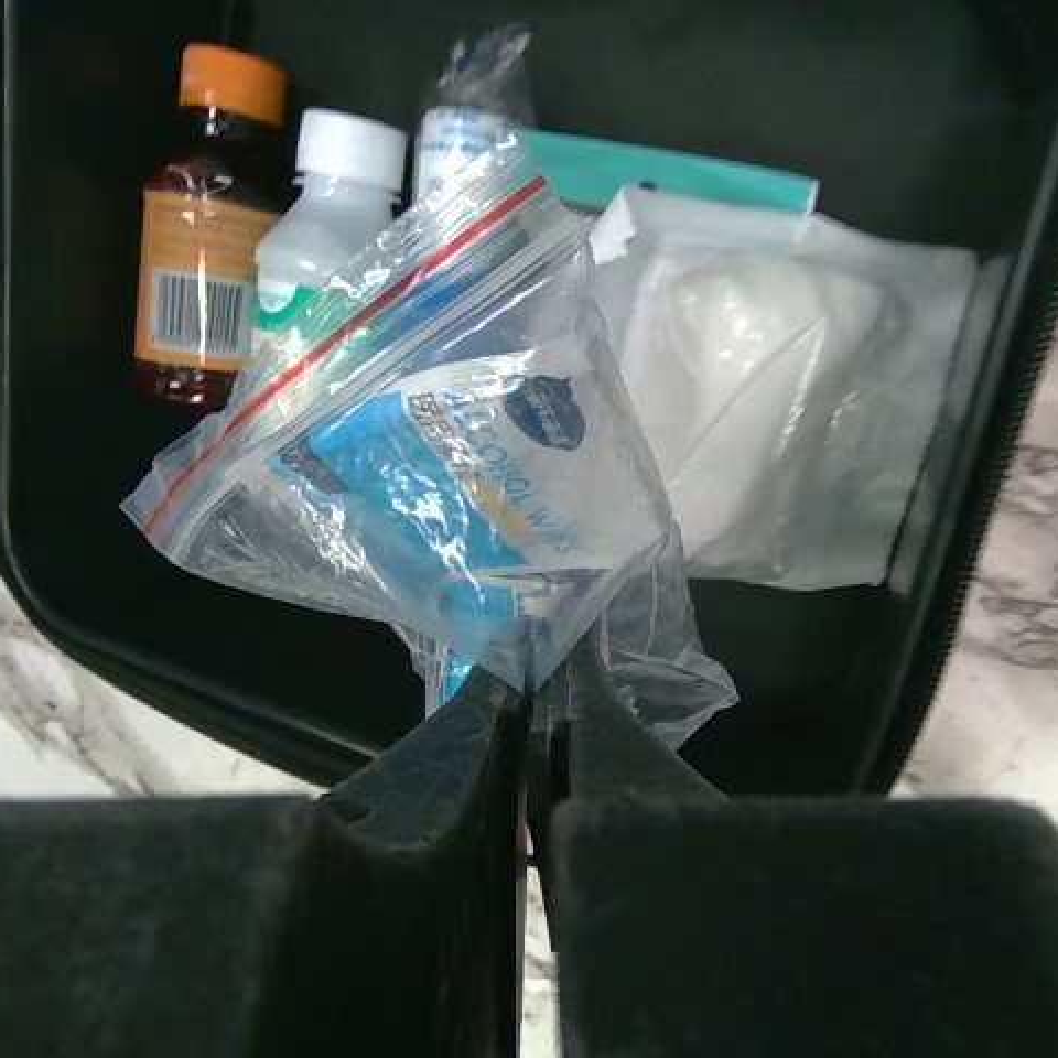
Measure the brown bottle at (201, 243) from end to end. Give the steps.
Actual size ≈ 10.0 cm
Edge pixels: (168, 397), (243, 53)
Size in the image = √((243 − 168)² + (397 − 53)²) = 352 px
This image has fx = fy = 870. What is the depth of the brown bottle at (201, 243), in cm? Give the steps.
Depth = focal length × actual size ÷ size in the image = 870 × 10.0 ÷ 352 = 24.7 cm
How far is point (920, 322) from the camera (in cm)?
22.2
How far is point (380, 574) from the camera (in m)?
0.136
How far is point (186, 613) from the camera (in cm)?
26.3
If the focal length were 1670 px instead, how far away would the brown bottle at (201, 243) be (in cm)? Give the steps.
Depth = focal length × actual size ÷ size in the image = 1670 × 10.0 ÷ 352 = 47.4 cm
